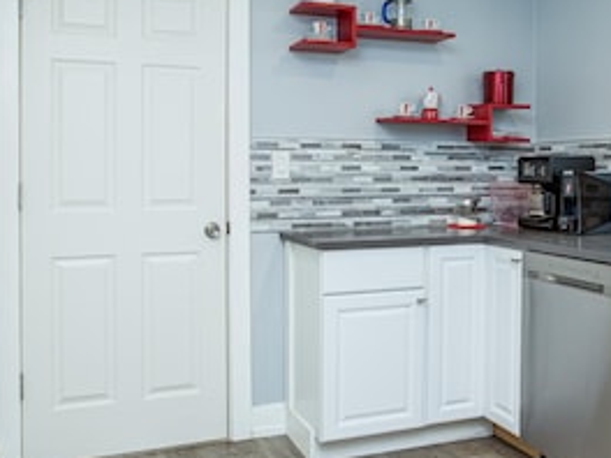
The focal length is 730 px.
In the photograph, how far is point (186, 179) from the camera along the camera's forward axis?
324 cm

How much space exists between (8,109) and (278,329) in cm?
145

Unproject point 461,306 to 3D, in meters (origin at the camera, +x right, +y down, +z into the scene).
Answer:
(0.68, 0.33, 3.09)

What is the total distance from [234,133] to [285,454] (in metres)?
1.39

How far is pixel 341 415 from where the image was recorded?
297cm

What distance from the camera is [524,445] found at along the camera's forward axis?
3.01 meters

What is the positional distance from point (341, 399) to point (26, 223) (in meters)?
1.45

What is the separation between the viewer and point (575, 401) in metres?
2.58

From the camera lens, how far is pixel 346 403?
9.74 ft

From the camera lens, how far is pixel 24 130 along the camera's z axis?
304 cm

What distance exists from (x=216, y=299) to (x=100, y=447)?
2.47 ft

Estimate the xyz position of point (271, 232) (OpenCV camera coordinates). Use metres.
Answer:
(-0.14, 0.01, 3.33)

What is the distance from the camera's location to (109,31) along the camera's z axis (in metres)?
3.10

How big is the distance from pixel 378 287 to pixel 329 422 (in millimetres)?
560

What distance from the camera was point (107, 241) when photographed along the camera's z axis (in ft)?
10.4

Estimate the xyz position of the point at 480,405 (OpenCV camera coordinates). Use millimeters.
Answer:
(763, 759, 3145)

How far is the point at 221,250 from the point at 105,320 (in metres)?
0.55

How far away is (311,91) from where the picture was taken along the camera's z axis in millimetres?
3360
